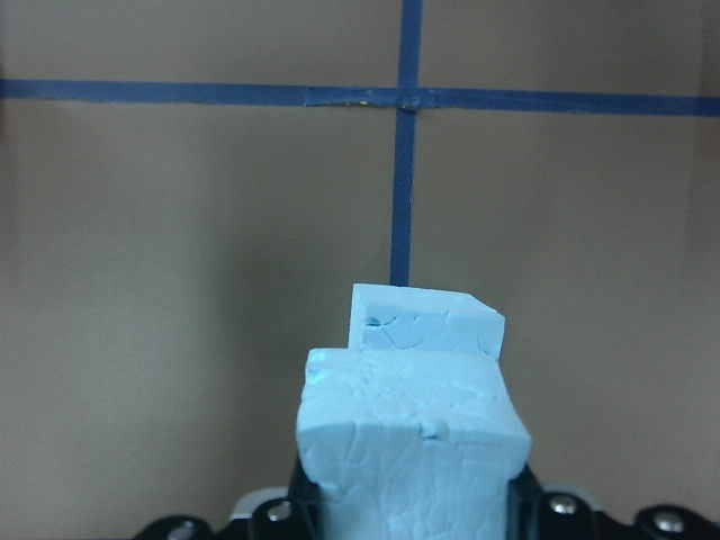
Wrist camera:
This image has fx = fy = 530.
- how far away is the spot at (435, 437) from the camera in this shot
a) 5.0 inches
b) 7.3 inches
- a
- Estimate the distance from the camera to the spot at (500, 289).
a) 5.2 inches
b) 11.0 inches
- b
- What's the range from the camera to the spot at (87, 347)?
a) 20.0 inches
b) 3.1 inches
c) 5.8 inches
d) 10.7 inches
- d
